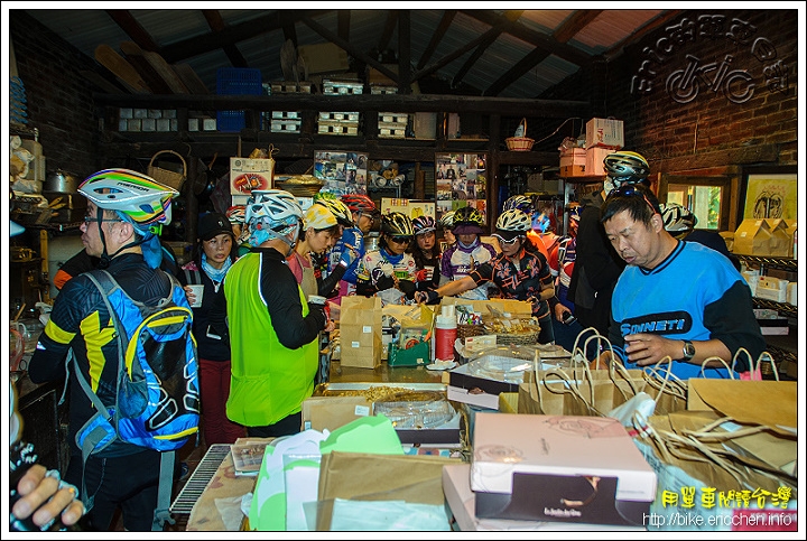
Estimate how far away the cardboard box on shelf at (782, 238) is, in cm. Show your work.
Edges: (780, 218), (780, 256)
Actual size ≈ 30.6 cm
Size in pixels = 256 − 218 = 38 px
Focal length ≈ 510 px
Depth = focal length × actual size / size in pixels = 510 × 30.6 / 38 = 410.7 cm
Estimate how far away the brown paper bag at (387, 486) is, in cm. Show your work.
Edges: (317, 490), (444, 495)
Actual size ≈ 31.7 cm
Size in pixels = √((444 − 317)² + (495 − 490)²) = 127 px
Depth = focal length × actual size / size in pixels = 510 × 31.7 / 127 = 127.3 cm
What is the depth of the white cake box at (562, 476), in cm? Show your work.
Edges: (470, 464), (656, 475)
Actual size ≈ 40.0 cm
Size in pixels = √((656 − 470)² + (475 − 464)²) = 186 px
Depth = focal length × actual size / size in pixels = 510 × 40.0 / 186 = 109.7 cm
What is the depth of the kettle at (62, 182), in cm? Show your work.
Edges: (44, 183), (78, 182)
Actual size ≈ 30.3 cm
Size in pixels = √((78 − 44)² + (183 − 182)²) = 34 px
Depth = focal length × actual size / size in pixels = 510 × 30.3 / 34 = 454.5 cm
